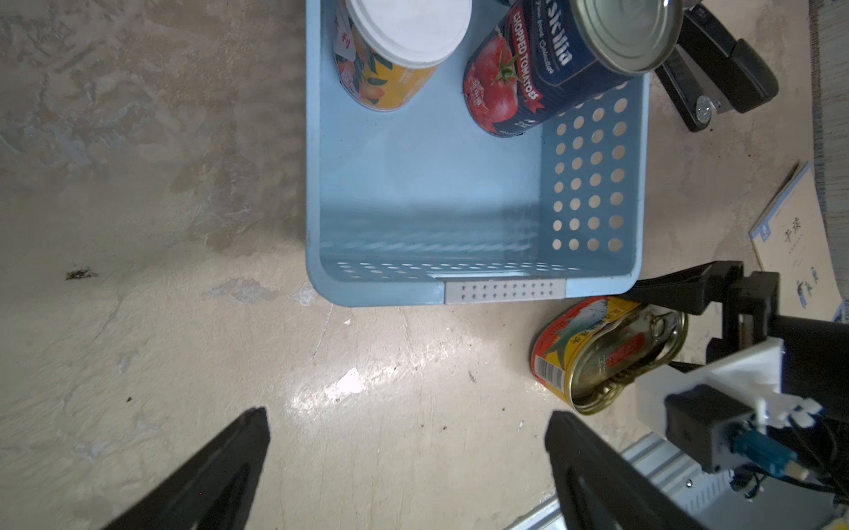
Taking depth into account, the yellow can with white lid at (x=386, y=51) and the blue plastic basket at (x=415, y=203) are ten centimetres apart.
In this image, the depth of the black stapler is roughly twenty-nine centimetres.
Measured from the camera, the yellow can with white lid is fourteen centimetres away.
